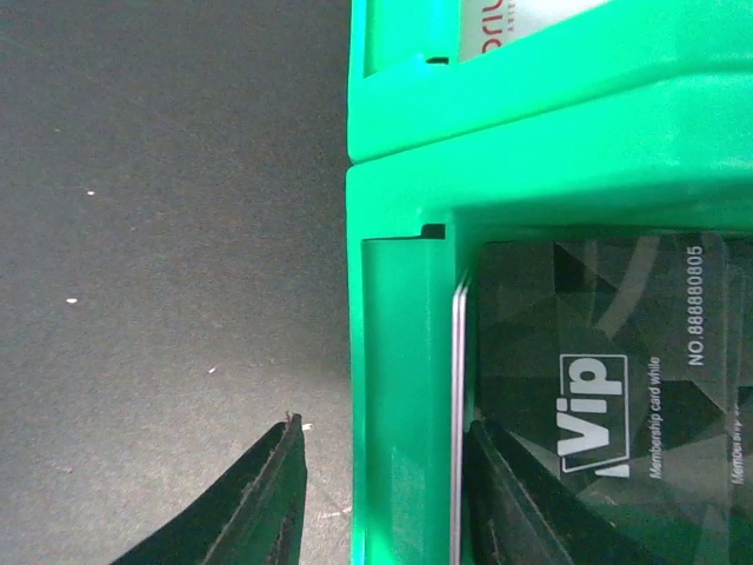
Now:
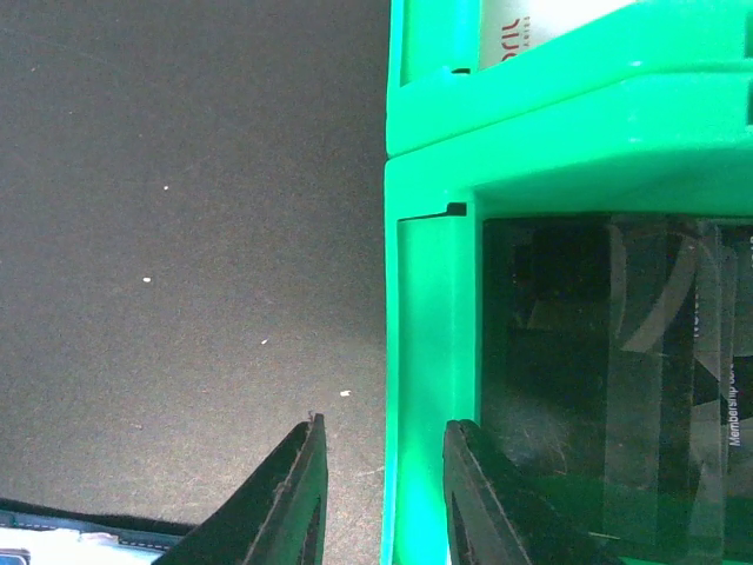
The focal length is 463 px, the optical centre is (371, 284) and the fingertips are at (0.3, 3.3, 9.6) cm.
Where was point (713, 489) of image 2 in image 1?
[717, 532]
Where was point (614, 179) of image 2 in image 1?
[631, 201]
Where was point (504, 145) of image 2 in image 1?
[495, 158]
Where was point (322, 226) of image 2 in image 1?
[276, 238]
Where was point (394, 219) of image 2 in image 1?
[358, 238]
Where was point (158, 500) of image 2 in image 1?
[93, 553]
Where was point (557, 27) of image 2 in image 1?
[547, 9]
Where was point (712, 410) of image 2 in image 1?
[718, 445]
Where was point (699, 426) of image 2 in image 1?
[704, 464]
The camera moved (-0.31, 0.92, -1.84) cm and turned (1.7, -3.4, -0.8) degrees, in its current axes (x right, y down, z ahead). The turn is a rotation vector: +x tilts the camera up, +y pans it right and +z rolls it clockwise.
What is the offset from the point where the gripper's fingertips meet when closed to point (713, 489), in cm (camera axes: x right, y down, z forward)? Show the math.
In image 1: (717, 532)
Lens distortion: small
Without the rotation = (717, 532) rotated by (-1.7, 3.4, 0.8) degrees = (765, 568)
Disparity in y = 568 - 489 = 79 px
Pixels from centre = 568 - 284 = 284 px
Depth = (focal length * move down - pixels from centre * move ahead) / disparity = (463 * 0.92 - 284 * (-1.84)) / 79 = (425.96 - (-522.56)) / 79 = 948.52 / 79 = 12.0 cm
Right of the camera ~ 9.0 cm
Down from the camera ~ 5.4 cm
Offset = (right, down, depth) - fingertips = (9.0, 5.4, 12.0) - (0.3, 3.3, 9.6) = (8.7, 2.1, 2.4) cm
Between the fingers? no
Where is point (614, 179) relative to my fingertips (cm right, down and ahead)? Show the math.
In image 1: (631, 201)
Lens distortion: small
Without the rotation = (631, 201) rotated by (-1.7, 3.4, 0.8) degrees = (668, 216)
Disparity in x = 668 - 614 = 54 px
Pixels from centre = 668 - 371 = 297 px
Depth = (focal length * move right - pixels from centre * move ahead) / disparity = (463 * (-0.31) - 297 * (-1.84)) / 54 = (-143.53 - (-546.48)) / 54 = 402.95 / 54 = 7.5 cm
Right of the camera = (x - centre x) * depth / focal length = (614 - 371) * 7.5 / 463 = 3.9 cm
Down from the camera = (y - centre y) * depth / focal length = (179 - 284) * 7.5 / 463 = -1.7 cm
Offset = (right, down, depth) - fingertips = (3.9, -1.7, 7.5) - (0.3, 3.3, 9.6) = (3.6, -5.0, -2.1) cm
Between the fingers? no
